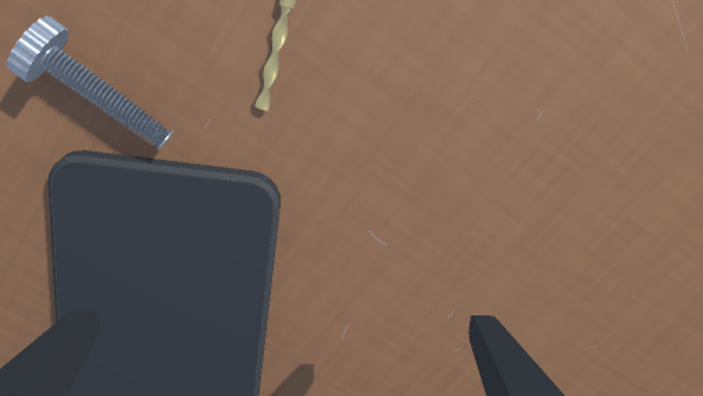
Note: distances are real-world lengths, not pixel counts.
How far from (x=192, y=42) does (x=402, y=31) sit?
0.207 feet

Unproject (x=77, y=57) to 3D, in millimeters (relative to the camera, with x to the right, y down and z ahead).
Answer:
(-84, -43, 171)

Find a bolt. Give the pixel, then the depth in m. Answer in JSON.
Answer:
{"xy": [49, 56], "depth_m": 0.158}

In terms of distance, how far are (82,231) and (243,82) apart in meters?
0.07

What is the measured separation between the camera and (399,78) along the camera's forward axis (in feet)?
0.58

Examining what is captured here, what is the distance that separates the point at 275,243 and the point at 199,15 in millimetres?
76

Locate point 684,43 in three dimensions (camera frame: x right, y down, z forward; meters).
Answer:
(0.100, -0.046, 0.178)

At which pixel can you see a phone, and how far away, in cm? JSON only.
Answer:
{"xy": [164, 292], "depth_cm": 19.5}

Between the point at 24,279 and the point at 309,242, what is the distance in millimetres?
103

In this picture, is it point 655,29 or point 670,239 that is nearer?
point 655,29

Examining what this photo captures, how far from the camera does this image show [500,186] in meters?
0.19

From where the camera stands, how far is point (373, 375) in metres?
0.22

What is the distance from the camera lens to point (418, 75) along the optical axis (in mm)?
178

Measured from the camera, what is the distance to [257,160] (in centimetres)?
18.7

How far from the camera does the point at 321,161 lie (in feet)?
0.62

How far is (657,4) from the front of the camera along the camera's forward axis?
0.17m

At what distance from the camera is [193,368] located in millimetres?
209
